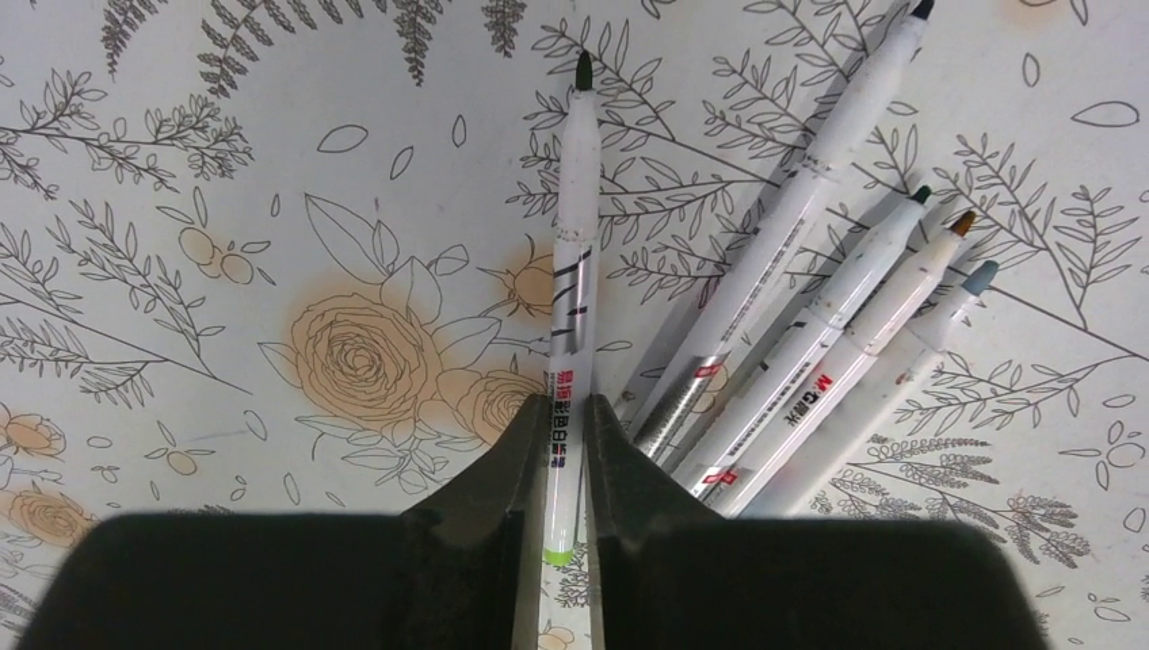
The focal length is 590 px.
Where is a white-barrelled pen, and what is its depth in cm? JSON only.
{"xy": [576, 237], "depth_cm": 12.6}
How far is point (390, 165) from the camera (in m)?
0.13
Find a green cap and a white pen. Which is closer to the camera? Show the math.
Green cap: pixel (560, 561), depth ~ 16.3 cm
White pen: pixel (816, 328), depth ~ 12.8 cm
Depths: 12.8 < 16.3
Answer: white pen
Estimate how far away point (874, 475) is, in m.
0.15
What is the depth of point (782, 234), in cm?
12.6
